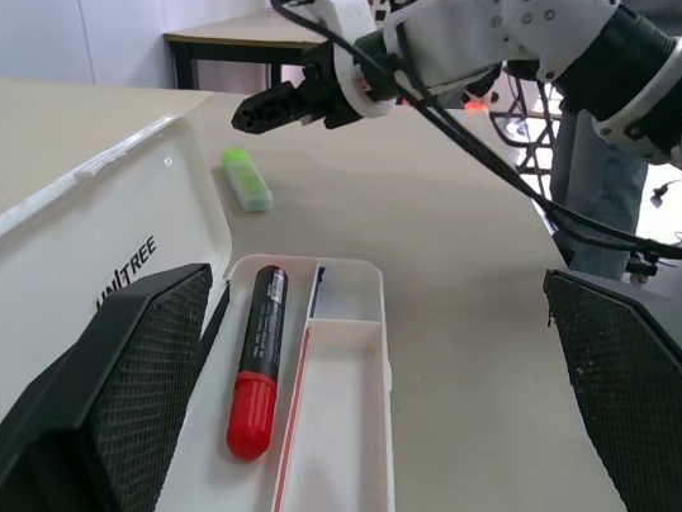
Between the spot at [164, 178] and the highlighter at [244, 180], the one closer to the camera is the spot at [164, 178].
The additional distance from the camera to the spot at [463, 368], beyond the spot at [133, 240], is 5.7 cm.
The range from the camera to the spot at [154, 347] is 7.4 cm.
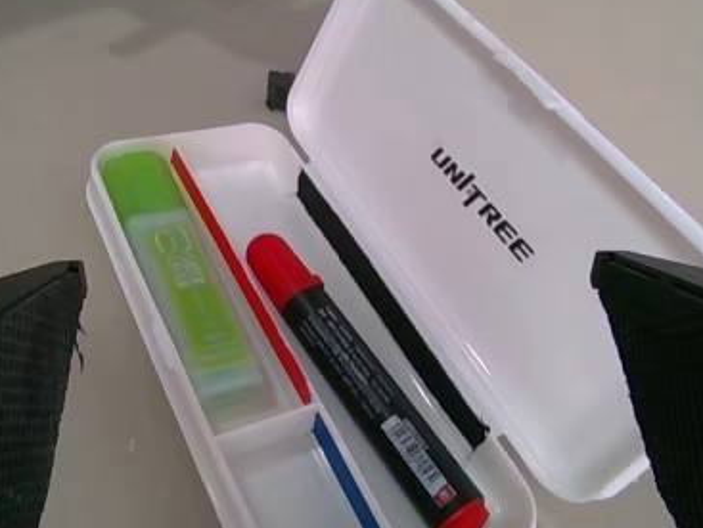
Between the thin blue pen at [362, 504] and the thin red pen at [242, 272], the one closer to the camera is the thin blue pen.
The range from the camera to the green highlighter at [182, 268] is 27.0 cm.
